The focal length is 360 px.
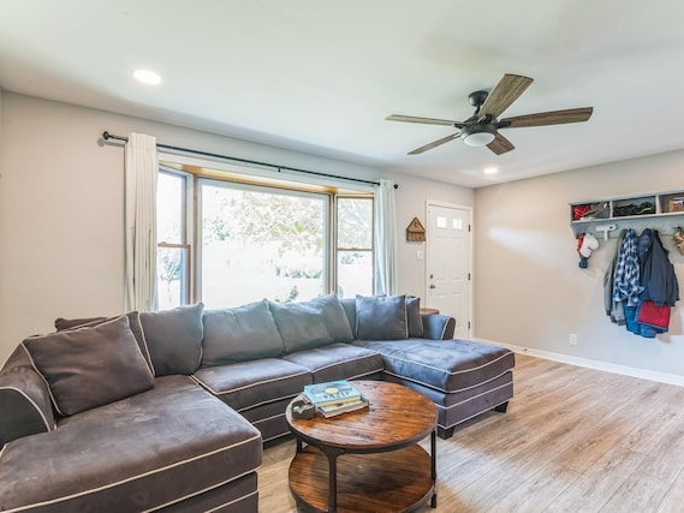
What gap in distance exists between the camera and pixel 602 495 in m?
1.93

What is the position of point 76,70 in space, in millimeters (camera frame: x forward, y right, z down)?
(2315, -1644, -1158)

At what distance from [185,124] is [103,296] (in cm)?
157

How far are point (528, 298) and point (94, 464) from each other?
5059 mm

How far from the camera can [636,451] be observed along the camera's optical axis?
2375 mm

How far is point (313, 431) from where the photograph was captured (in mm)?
1751

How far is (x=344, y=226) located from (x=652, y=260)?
3.39 meters

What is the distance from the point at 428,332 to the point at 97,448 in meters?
2.87

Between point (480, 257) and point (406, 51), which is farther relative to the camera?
point (480, 257)

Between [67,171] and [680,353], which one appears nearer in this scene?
[67,171]

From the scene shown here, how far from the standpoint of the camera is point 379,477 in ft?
6.43

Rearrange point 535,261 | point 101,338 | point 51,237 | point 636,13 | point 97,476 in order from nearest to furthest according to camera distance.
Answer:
1. point 97,476
2. point 636,13
3. point 101,338
4. point 51,237
5. point 535,261

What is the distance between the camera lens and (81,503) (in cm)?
130

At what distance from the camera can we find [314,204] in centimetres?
443

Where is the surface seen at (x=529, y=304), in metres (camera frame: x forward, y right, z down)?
(4.97, 2.65, 0.68)

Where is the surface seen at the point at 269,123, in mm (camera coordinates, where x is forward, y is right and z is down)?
(3163, -619, -1159)

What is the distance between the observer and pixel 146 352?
8.12ft

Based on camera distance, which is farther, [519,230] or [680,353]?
[519,230]

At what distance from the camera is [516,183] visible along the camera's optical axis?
16.9 feet

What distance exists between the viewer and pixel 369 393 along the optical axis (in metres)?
2.23

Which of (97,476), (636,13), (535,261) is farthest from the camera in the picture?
(535,261)

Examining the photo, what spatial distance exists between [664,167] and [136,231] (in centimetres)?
525

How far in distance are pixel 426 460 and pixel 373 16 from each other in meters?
2.41
